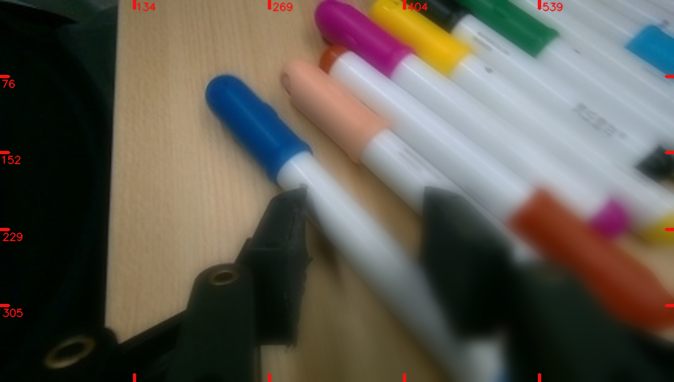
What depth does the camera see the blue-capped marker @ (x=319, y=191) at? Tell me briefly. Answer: 9.8 cm or so.
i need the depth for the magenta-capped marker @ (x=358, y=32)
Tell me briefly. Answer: Approximately 13.9 cm.
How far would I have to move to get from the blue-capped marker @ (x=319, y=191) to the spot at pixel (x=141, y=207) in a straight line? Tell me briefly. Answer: About 6.8 cm, straight-line.
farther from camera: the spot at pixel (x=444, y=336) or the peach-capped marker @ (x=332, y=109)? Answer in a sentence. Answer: The peach-capped marker @ (x=332, y=109) is farther.
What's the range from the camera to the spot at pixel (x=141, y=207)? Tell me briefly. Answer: 12.1 cm, roughly.
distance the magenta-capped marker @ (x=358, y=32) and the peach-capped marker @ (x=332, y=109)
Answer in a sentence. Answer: My estimate is 3.9 cm.
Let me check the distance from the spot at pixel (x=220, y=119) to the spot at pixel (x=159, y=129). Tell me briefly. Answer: roughly 2.4 cm
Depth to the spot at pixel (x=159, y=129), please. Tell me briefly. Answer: About 13.6 cm.
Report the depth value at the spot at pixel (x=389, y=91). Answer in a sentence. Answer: It's about 12.7 cm away.
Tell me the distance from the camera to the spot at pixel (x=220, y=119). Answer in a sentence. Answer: The depth is 13.8 cm.
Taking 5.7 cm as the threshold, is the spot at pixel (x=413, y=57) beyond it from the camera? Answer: yes
